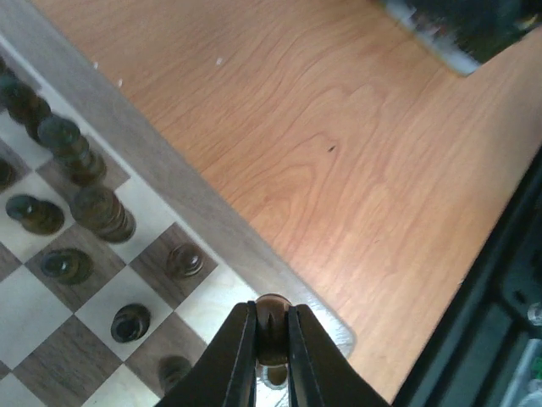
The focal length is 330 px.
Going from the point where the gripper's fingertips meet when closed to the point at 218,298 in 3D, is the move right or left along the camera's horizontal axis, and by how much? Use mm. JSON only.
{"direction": "left", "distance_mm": 26}

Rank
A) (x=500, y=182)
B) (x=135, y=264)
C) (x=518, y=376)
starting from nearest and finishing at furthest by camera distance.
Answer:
1. (x=135, y=264)
2. (x=518, y=376)
3. (x=500, y=182)

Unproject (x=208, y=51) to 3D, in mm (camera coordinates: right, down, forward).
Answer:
(-39, -101, 217)

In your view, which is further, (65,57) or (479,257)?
(479,257)

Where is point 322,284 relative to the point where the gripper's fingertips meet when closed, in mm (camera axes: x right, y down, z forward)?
(32, 14, 109)

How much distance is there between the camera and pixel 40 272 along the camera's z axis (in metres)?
0.144

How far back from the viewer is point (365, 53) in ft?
0.827

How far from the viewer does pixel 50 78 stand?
0.163 m

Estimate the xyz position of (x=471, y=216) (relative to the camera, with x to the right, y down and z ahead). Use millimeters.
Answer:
(153, 9, 247)

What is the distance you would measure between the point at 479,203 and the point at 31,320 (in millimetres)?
291

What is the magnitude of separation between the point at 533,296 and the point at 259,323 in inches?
9.63

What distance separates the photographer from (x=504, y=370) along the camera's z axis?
225mm

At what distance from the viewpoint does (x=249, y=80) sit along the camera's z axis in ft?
0.723

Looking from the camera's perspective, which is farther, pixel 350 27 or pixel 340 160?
pixel 350 27

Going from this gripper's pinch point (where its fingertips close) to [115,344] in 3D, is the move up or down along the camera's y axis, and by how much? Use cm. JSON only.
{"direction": "down", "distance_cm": 2.7}

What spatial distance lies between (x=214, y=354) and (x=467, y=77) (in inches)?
12.19

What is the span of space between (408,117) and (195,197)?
17.6 cm

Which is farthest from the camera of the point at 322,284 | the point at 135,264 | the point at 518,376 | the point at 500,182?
the point at 500,182

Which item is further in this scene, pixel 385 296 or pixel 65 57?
pixel 385 296

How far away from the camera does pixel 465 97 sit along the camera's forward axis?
10.68 inches

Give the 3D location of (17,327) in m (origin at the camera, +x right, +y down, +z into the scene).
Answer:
(-0.105, 0.052, 0.137)

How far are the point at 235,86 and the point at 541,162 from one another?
0.265 meters

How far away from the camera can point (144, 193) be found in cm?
16.3

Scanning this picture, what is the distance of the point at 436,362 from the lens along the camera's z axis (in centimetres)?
21.4

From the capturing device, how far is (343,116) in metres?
0.235

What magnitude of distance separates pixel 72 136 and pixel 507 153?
31.0 centimetres

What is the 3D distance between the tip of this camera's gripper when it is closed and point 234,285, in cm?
7.3
